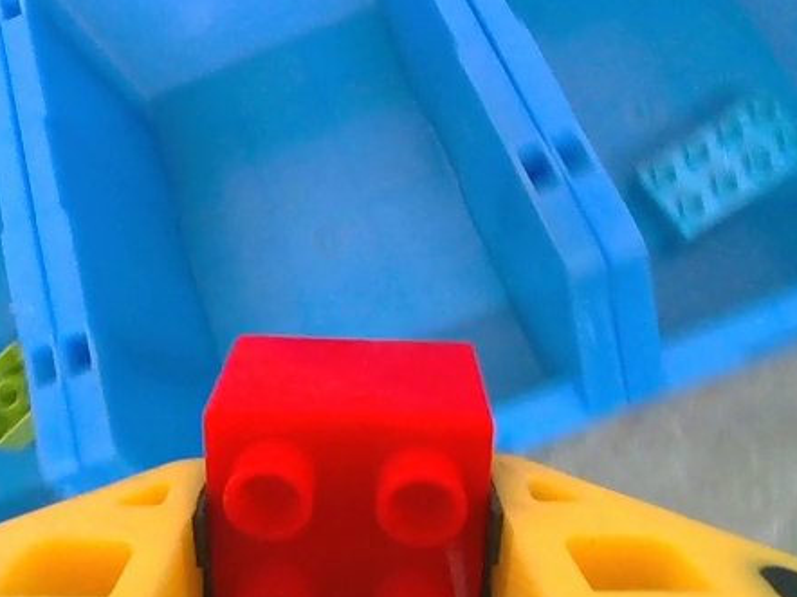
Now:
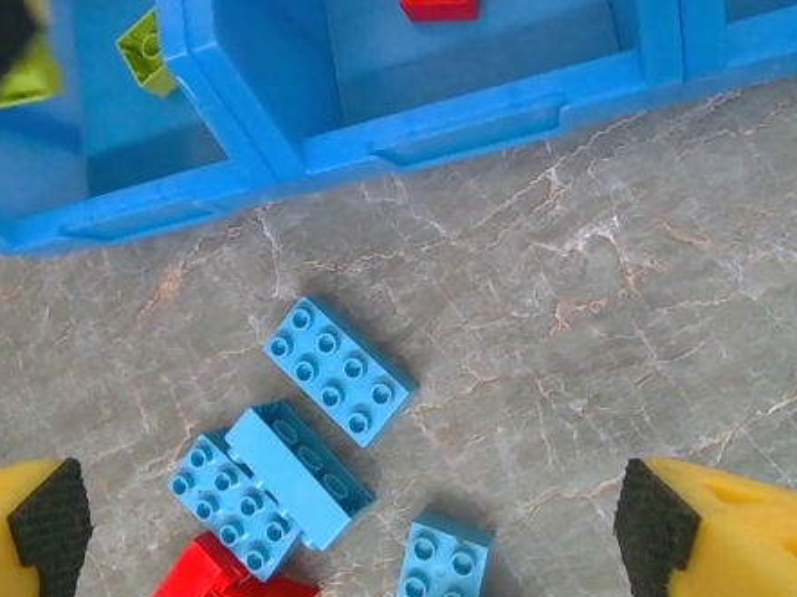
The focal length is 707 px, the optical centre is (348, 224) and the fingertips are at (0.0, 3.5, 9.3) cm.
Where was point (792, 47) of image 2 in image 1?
[724, 365]
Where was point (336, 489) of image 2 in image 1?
out of view
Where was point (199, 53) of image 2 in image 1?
[91, 463]
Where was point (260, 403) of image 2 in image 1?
out of view
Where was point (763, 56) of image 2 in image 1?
[698, 374]
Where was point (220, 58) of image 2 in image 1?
[119, 468]
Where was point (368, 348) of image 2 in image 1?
out of view
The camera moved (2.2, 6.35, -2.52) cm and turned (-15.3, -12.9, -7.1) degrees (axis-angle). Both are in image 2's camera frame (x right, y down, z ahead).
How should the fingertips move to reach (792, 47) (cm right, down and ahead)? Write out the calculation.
In image 1: (724, 365)
Lens distortion: small
With the camera's turn undone = (724, 365) rotated by (15.3, 12.9, 7.1) degrees = (932, 243)
Shift in y = 243 - 47 = 196 px
Pixels from centre = 243 - 224 = 19 px
Depth = (focal length * move down - pixels from centre * move ahead) / shift = (707 * 6.35 - 19 * (-2.52)) / 196 = (4489.45 - (-47.88)) / 196 = 4537.33 / 196 = 23.1 cm
Right of the camera: about 14.7 cm
Down from the camera: about -5.9 cm
Offset = (right, down, depth) - fingertips = (14.7, -5.9, 23.1) - (0.0, 3.5, 9.3) = (14.7, -9.4, 13.8) cm
Between the fingers? no
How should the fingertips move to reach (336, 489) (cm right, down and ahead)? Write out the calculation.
In image 1: out of view, so can't triangulate
Depth: about 29.9 cm
Right of the camera = (x - centre x) * depth / focal length = (336 - 348) * 29.9 / 707 = -0.5 cm
Down from the camera = (y - centre y) * depth / focal length = (489 - 224) * 29.9 / 707 = 11.2 cm
Offset = (right, down, depth) - fingertips = (-0.5, 11.2, 29.9) - (0.0, 3.5, 9.3) = (-0.5, 7.7, 20.6) cm
Between the fingers? no
